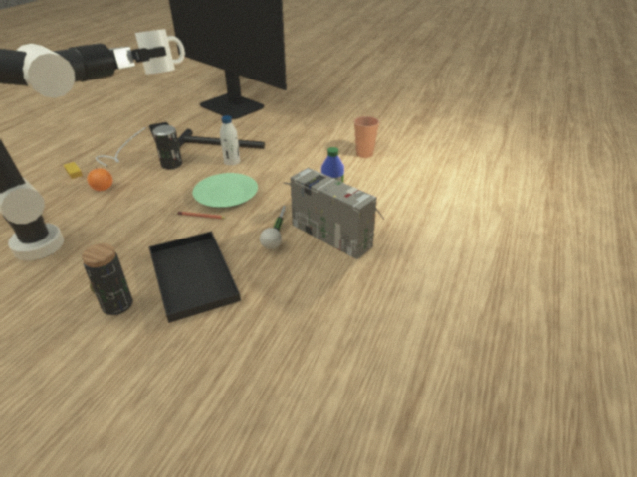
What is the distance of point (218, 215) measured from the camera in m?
1.259

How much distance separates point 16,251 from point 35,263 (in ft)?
0.160

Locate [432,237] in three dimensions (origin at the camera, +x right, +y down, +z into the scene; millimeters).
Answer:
(284, -4, 1178)

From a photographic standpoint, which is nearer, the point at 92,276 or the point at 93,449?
the point at 93,449

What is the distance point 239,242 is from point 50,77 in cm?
52.4

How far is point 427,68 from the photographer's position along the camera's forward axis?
2.206 meters

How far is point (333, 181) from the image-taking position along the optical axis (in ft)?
3.657

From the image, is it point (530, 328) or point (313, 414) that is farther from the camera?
point (530, 328)

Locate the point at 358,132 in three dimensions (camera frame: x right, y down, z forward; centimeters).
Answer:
(12.4, -32.7, 145.6)

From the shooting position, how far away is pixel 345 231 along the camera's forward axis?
1.087m

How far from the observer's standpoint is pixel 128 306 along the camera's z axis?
97.8 centimetres

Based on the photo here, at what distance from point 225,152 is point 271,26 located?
43.7cm

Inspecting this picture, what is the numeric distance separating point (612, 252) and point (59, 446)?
1211mm

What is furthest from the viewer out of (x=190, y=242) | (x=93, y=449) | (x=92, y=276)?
(x=190, y=242)

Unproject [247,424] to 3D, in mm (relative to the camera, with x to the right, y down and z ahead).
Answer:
(-117, 308, 778)

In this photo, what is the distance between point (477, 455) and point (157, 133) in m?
1.162

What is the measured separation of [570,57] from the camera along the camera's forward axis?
2.325m

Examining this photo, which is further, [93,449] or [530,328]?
[530,328]

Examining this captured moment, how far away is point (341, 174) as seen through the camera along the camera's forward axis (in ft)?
4.022

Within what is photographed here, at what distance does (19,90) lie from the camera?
2.002 m

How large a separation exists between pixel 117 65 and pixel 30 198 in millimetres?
353

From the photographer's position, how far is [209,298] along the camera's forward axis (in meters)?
1.006

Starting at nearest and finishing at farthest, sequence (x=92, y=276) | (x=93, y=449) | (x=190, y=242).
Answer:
1. (x=93, y=449)
2. (x=92, y=276)
3. (x=190, y=242)
